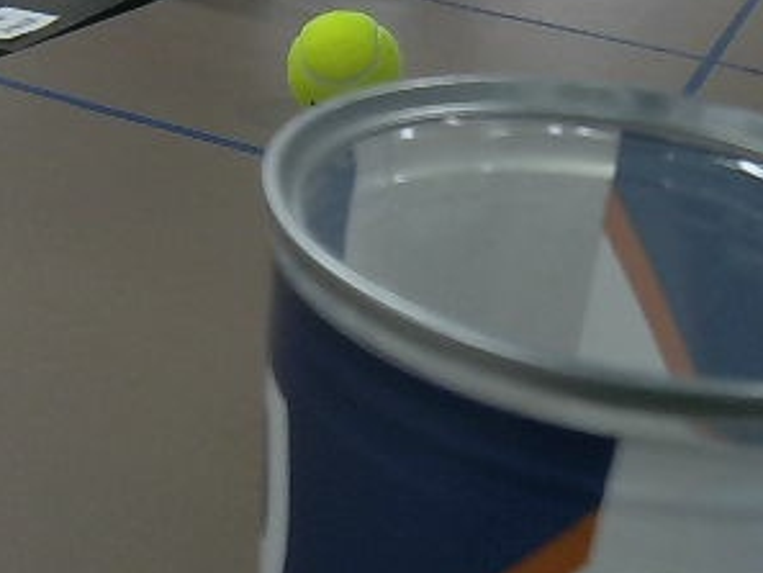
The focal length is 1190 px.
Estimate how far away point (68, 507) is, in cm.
39.8
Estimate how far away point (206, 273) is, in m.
0.551
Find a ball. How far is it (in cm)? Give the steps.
Location: (340, 52)
Opposite edges: (289, 67), (392, 36)
Apparent span = √((392 - 289)² + (67 - 36)²) = 108 px
Physical span ≈ 6.5 cm
Distance = focal length · physical span / apparent span = 1190 · 6.5 / 108 = 71.6 cm
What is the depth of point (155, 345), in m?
0.491
